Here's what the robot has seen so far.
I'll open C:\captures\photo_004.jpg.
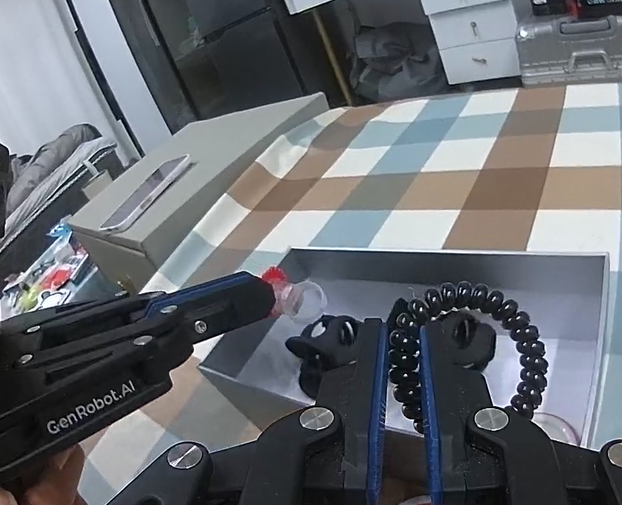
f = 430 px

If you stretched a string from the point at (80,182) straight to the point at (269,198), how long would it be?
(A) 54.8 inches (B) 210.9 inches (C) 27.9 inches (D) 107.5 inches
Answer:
A
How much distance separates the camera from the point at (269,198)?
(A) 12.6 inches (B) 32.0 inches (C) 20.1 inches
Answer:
C
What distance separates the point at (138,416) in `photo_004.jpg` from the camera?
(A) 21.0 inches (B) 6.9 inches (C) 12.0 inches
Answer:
C
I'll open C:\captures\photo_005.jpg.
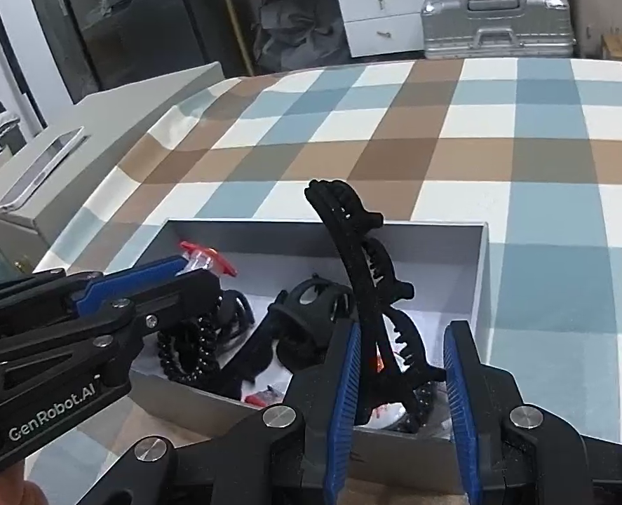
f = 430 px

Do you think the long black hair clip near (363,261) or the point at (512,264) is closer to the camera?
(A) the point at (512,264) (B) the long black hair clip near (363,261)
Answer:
B
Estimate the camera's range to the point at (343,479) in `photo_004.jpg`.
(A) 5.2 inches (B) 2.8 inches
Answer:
B
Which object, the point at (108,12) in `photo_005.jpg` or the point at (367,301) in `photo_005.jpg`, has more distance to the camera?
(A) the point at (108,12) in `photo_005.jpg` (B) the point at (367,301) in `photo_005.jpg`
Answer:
A
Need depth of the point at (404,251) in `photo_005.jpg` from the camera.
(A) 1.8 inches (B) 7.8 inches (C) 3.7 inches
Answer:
B
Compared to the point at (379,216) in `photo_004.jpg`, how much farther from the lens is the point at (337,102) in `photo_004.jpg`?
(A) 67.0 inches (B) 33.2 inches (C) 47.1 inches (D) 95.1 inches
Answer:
A
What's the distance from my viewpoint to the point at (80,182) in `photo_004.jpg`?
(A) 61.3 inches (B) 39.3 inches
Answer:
A
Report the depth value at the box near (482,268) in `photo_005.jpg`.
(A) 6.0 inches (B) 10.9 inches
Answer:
A
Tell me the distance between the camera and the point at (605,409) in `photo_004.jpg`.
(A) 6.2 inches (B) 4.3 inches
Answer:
A
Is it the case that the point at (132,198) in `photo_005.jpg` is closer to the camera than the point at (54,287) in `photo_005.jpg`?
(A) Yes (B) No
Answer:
B
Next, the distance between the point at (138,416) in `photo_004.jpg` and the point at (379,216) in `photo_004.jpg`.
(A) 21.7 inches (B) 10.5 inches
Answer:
B
